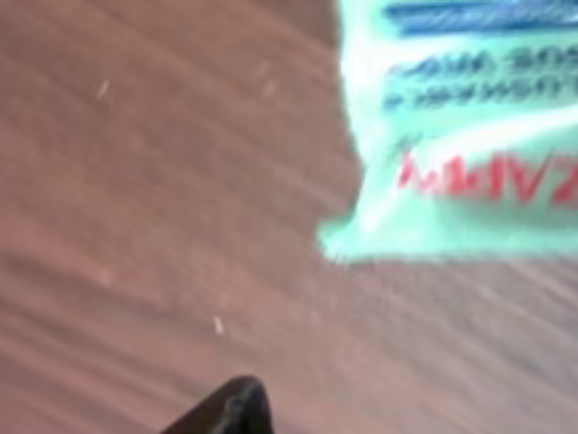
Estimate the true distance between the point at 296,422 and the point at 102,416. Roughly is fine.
about 6 centimetres
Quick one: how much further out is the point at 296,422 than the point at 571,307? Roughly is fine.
about 6 centimetres
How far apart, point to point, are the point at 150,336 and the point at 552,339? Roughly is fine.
about 10 centimetres
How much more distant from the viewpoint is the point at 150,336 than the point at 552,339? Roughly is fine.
about 6 centimetres
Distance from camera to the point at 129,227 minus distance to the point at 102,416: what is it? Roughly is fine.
about -4 centimetres
